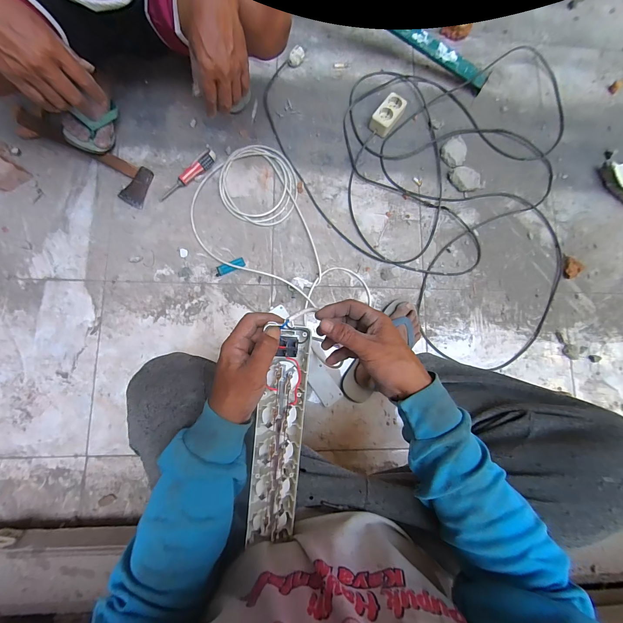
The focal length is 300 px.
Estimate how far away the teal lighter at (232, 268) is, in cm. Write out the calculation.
Edges: (215, 272), (245, 261)
Physical size across the view ≈ 7.7 cm
Size in pixels = √((245 - 215)² + (272 - 261)²) = 32 px
Depth = focal length · physical size / size in pixels = 300 · 7.7 / 32 = 72.2 cm
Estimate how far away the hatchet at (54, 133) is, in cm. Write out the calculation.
Edges: (15, 118), (147, 191)
Physical size across the view ≈ 37.2 cm
Size in pixels = √((147 - 15)² + (191 - 118)²) = 151 px
Depth = focal length · physical size / size in pixels = 300 · 37.2 / 151 = 73.9 cm
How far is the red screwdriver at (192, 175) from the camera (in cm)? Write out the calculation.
Edges: (162, 201), (214, 152)
Physical size across the view ≈ 17.9 cm
Size in pixels = √((214 - 162)² + (201 - 152)²) = 71 px
Depth = focal length · physical size / size in pixels = 300 · 17.9 / 71 = 75.6 cm
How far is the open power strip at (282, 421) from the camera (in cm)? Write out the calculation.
Edges: (288, 324), (268, 540)
Physical size across the view ≈ 26.0 cm
Size in pixels = √((288 - 268)² + (540 - 324)²) = 217 px
Depth = focal length · physical size / size in pixels = 300 · 26.0 / 217 = 35.9 cm
